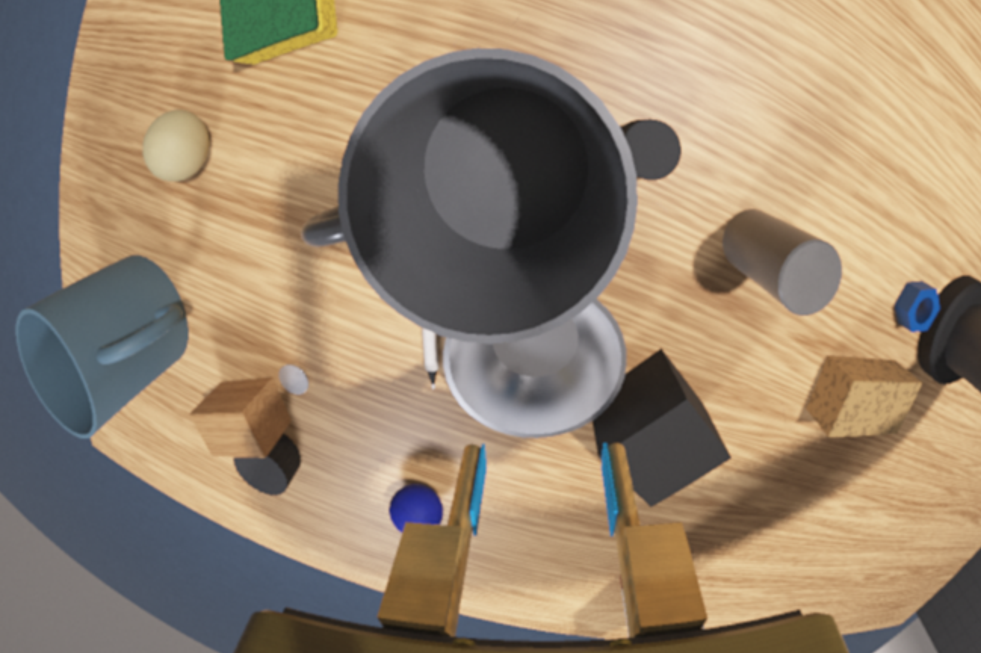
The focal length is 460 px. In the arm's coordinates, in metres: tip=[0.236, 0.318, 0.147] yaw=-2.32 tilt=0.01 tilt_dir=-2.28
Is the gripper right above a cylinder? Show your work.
Cylinder: pixel (652, 148)
Where the gripper would land: (541, 326)
Gap right in the picture ≈ 0.053 m
Gap up in the picture ≈ 0.100 m
Picture right, in the arm's axes = (cos(yaw), sin(yaw)) = (cos(-2.32), sin(-2.32)) = (-0.681, -0.732)
Picture up, in the arm's axes = (-sin(yaw), cos(yaw)) = (0.732, -0.681)
Move = gap right × picture right + gap up × picture up = 0.053 × (-0.681, -0.732) + 0.100 × (0.732, -0.681) = (0.037, -0.107) m
Goal = tip + move = (0.236, 0.318) + (0.037, -0.107) = (0.273, 0.211) m
Length of the move = √(0.037² + (-0.107)²) = 0.113 m
Lined up (within 0.02 m)? 0.113 ≥ 0.02, so no
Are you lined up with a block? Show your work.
Block: pixel (242, 417)
Where the gripper would land: (541, 326)
Gap right in the picture ≈ -0.186 m
Gap up in the picture ≈ -0.044 m
Picture right, in the arm's axes = (cos(yaw), sin(yaw)) = (cos(-2.32), sin(-2.32)) = (-0.681, -0.732)
Picture up, in the arm's axes = (-sin(yaw), cos(yaw)) = (0.732, -0.681)
Move = gap right × picture right + gap up × picture up = -0.186 × (-0.681, -0.732) + (-0.044) × (0.732, -0.681) = (0.094, 0.166) m
Goal = tip + move = (0.236, 0.318) + (0.094, 0.166) = (0.330, 0.484) m
Length of the move = √(0.094² + 0.166²) = 0.191 m
Lined up (within 0.02 m)? 0.191 ≥ 0.02, so no
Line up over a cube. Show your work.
Cube: pixel (661, 430)
Where the gripper would land: (541, 326)
Gap right in the picture ≈ 0.062 m
Gap up in the picture ≈ -0.035 m
Picture right, in the arm's axes = (cos(yaw), sin(yaw)) = (cos(-2.32), sin(-2.32)) = (-0.681, -0.732)
Picture up, in the arm's axes = (-sin(yaw), cos(yaw)) = (0.732, -0.681)
Move = gap right × picture right + gap up × picture up = 0.062 × (-0.681, -0.732) + (-0.035) × (0.732, -0.681) = (-0.068, -0.022) m
Goal = tip + move = (0.236, 0.318) + (-0.068, -0.022) = (0.168, 0.296) m
Length of the move = √((-0.068)² + (-0.022)²) = 0.071 m
Lined up before the move (within 0.02 m)? 0.071 ≥ 0.02, so no
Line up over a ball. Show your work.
Ball: pixel (414, 507)
Where the gripper would land: (541, 326)
Gap right in the picture ≈ -0.085 m
Gap up in the picture ≈ -0.123 m
Picture right, in the arm's axes = (cos(yaw), sin(yaw)) = (cos(-2.32), sin(-2.32)) = (-0.681, -0.732)
Picture up, in the arm's axes = (-sin(yaw), cos(yaw)) = (0.732, -0.681)
Move = gap right × picture right + gap up × picture up = -0.085 × (-0.681, -0.732) + (-0.123) × (0.732, -0.681) = (-0.032, 0.146) m
Goal = tip + move = (0.236, 0.318) + (-0.032, 0.146) = (0.204, 0.464) m
Length of the move = √((-0.032)² + 0.146²) = 0.149 m
Lined up before the move (within 0.02 m)? 0.149 ≥ 0.02, so no
